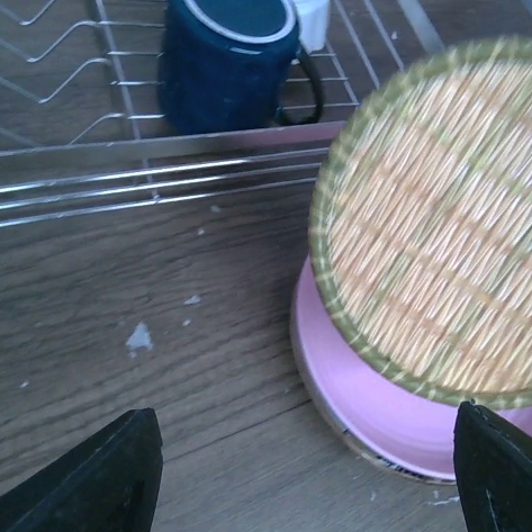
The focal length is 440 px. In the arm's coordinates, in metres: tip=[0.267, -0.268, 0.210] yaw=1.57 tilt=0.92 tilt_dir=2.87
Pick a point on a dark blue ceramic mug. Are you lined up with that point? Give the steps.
Dark blue ceramic mug: at (228, 50)
Spot straight below the gripper: (203, 462)
Error right in the picture ≈ -0.017 m (measured in the arm's xy plane; from this camera angle, the point appears right of the landing spot)
Error up in the picture ≈ 0.217 m
Picture right, in the arm's axes = (cos(yaw), sin(yaw)) = (cos(1.57), sin(1.57)) = (0.001, 1.000)
Picture up, in the arm's axes = (-sin(yaw), cos(yaw)) = (-1.000, 0.001)
Move = error right × picture right + error up × picture up = -0.017 × (0.001, 1.000) + 0.217 × (-1.000, 0.001) = (-0.217, -0.017) m
Goal = tip + move = (0.267, -0.268) + (-0.217, -0.017) = (0.050, -0.285) m
Distance to move = √((-0.217)² + (-0.017)²) = 0.218 m
Lined up (within 0.02 m)? 0.218 ≥ 0.02, so no
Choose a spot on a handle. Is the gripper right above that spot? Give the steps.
Handle: at (304, 57)
Spot straight below the gripper: (203, 462)
Error right in the picture ≈ 0.034 m
Error up in the picture ≈ 0.244 m
Picture right, in the arm's axes = (cos(yaw), sin(yaw)) = (cos(1.57), sin(1.57)) = (0.001, 1.000)
Picture up, in the arm's axes = (-sin(yaw), cos(yaw)) = (-1.000, 0.001)
Move = error right × picture right + error up × picture up = 0.034 × (0.001, 1.000) + 0.244 × (-1.000, 0.001) = (-0.244, 0.034) m
Goal = tip + move = (0.267, -0.268) + (-0.244, 0.034) = (0.023, -0.234) m
Distance to move = √((-0.244)² + 0.034²) = 0.246 m
Lined up (within 0.02 m)? 0.246 ≥ 0.02, so no
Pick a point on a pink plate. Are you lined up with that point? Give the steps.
Pink plate: at (402, 425)
Spot straight below the gripper: (203, 462)
Error right in the picture ≈ 0.121 m
Error up in the picture ≈ 0.021 m
Picture right, in the arm's axes = (cos(yaw), sin(yaw)) = (cos(1.57), sin(1.57)) = (0.001, 1.000)
Picture up, in the arm's axes = (-sin(yaw), cos(yaw)) = (-1.000, 0.001)
Move = error right × picture right + error up × picture up = 0.121 × (0.001, 1.000) + 0.021 × (-1.000, 0.001) = (-0.021, 0.121) m
Goal = tip + move = (0.267, -0.268) + (-0.021, 0.121) = (0.246, -0.147) m
Distance to move = √((-0.021)² + 0.121²) = 0.123 m
Lined up (within 0.02 m)? 0.123 ≥ 0.02, so no
